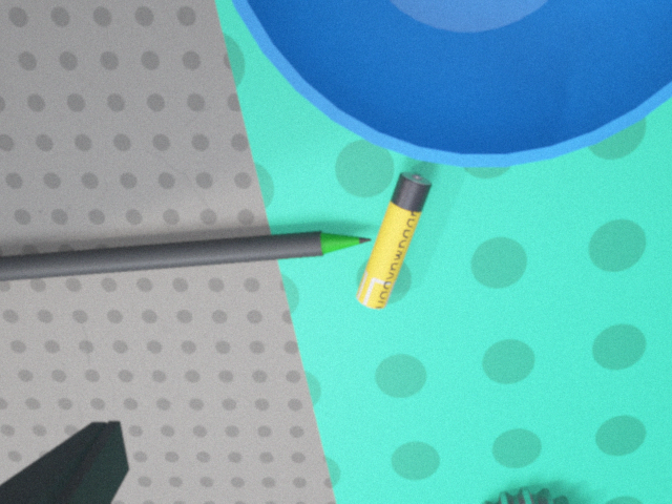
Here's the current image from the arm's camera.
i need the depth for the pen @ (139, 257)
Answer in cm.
20.0
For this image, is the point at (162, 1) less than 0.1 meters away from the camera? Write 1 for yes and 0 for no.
0
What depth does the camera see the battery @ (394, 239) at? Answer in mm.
189
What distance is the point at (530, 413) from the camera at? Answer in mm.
222
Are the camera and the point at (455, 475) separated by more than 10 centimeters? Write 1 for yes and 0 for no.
1
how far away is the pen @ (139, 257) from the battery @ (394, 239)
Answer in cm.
8.1
